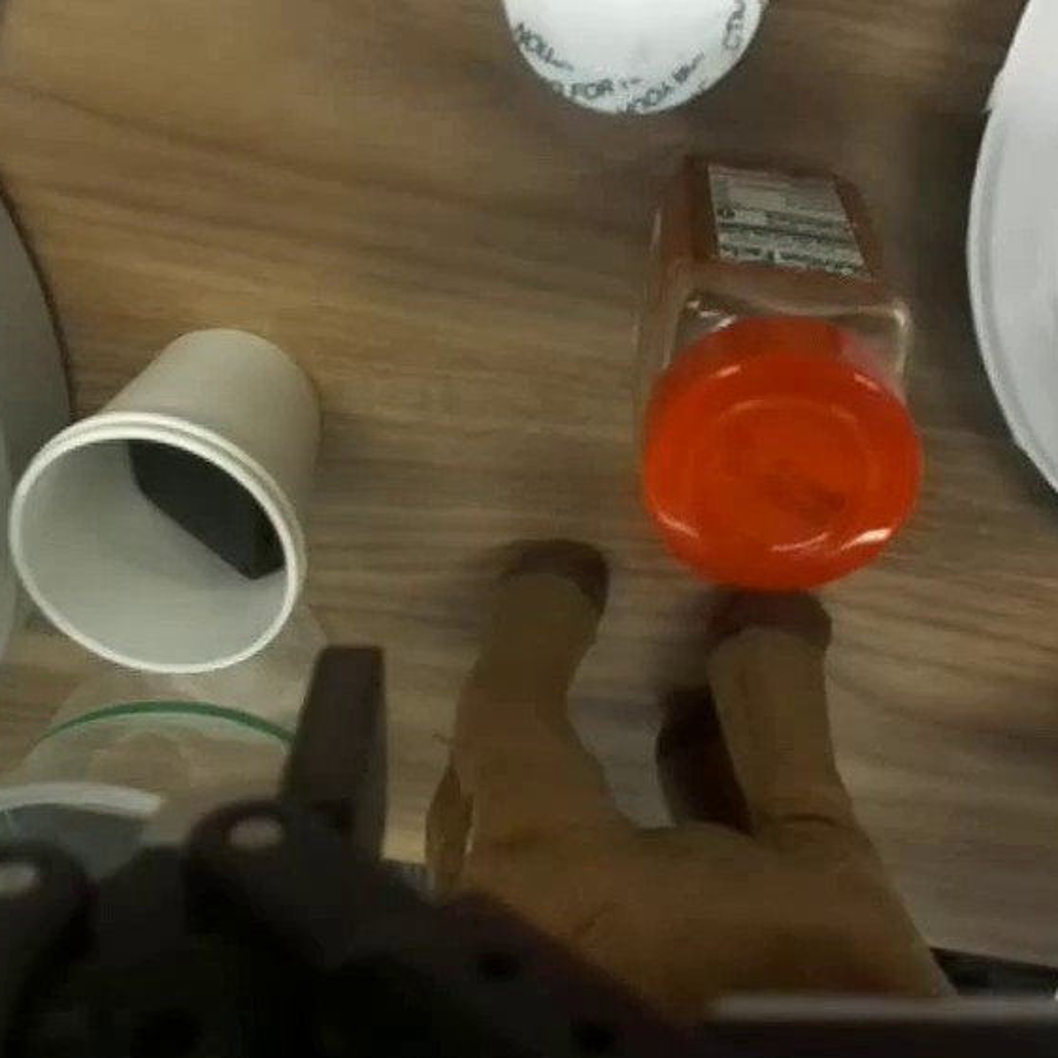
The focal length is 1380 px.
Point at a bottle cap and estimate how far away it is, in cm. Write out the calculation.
Pixel: (781, 438)
Edges: (644, 454), (919, 454)
Apparent size = 919 − 644 = 275 px
True size ≈ 4.3 cm
Distance from the camera = focal length × true size ÷ apparent size = 1380 × 4.3 ÷ 275 = 21.6 cm
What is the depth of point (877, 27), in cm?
28.4
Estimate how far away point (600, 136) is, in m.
0.301
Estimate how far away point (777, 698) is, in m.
0.330
